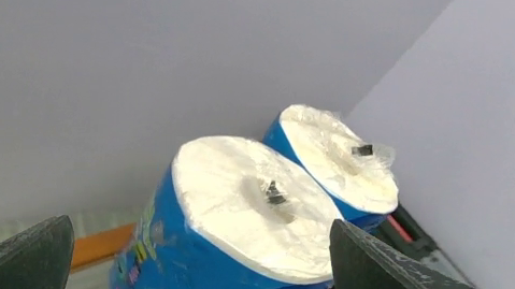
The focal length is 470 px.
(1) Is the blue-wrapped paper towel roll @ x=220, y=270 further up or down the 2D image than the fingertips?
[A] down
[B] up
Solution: [A] down
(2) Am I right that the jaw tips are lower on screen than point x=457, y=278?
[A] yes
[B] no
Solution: [B] no
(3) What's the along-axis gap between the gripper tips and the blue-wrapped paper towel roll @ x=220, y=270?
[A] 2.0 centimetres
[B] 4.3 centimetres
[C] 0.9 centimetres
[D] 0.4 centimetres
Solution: [A] 2.0 centimetres
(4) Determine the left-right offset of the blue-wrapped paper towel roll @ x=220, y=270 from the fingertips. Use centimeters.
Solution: Right: 0.7 centimetres
